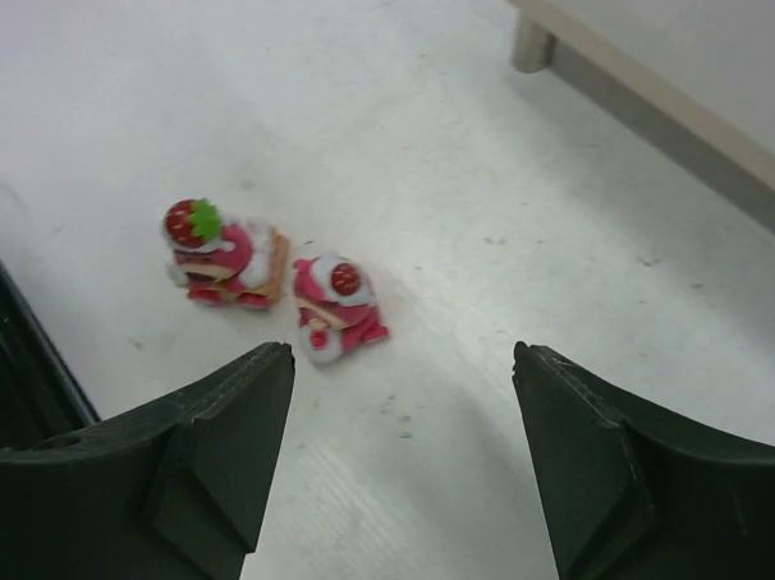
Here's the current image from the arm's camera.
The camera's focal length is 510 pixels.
If someone said the camera shows the strawberry-topped pink bear toy at (228,259) on the gripper's right, would you disagree or agree? Disagree.
Is the gripper's left side, from the camera's view, the side facing the strawberry-topped pink bear toy at (228,259)? Yes.
